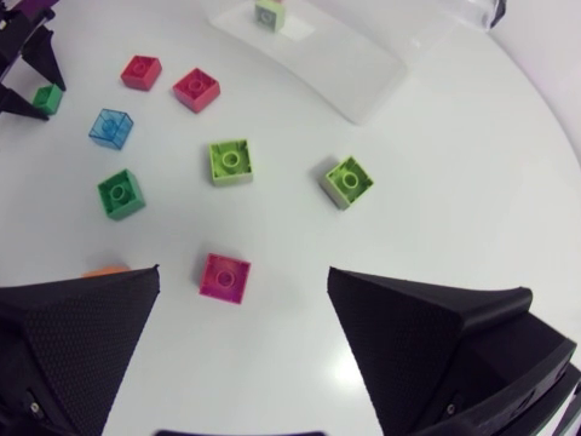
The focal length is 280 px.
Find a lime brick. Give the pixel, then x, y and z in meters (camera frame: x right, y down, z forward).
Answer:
(230,160), at (-0.048, -0.047, 0.217)

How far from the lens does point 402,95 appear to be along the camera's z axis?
0.276m

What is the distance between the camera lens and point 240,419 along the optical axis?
0.616 ft

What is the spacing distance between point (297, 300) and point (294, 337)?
31 millimetres

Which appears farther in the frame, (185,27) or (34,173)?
(185,27)

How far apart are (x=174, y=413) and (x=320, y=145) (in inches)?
10.84

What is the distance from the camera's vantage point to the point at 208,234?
0.711 ft

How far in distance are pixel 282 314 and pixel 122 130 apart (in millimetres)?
217

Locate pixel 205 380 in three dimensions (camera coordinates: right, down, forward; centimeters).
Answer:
(-6.5, 13.6, 19.1)

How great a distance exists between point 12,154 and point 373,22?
50.7 centimetres

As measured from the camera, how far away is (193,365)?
0.193 meters

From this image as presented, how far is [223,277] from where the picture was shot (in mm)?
197

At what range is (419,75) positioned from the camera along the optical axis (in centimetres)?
28.9

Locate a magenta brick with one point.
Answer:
[224, 277]

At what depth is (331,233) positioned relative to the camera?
9.10 inches

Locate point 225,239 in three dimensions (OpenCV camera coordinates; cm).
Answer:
(-5.2, 1.7, 21.8)

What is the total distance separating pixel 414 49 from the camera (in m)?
0.301

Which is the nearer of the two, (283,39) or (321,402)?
(321,402)

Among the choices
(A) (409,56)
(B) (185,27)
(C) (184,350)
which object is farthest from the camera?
(A) (409,56)
